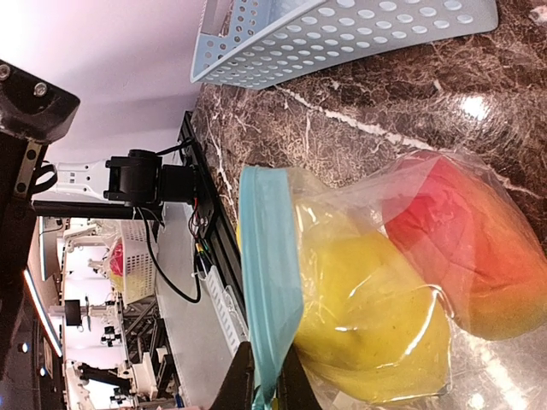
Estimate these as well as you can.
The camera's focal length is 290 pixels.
farther one between the point at x=201, y=58 and the point at x=109, y=358:
the point at x=109, y=358
viewer distance to the point at x=471, y=135:
13 cm
3D dist the point at x=201, y=58 to the point at x=72, y=324:
360 cm
closest between the point at x=71, y=289 and the point at x=72, y=324:
the point at x=72, y=324
the point at x=85, y=347 z-depth:
284 cm
the point at x=116, y=333 distance to camera:
309 cm
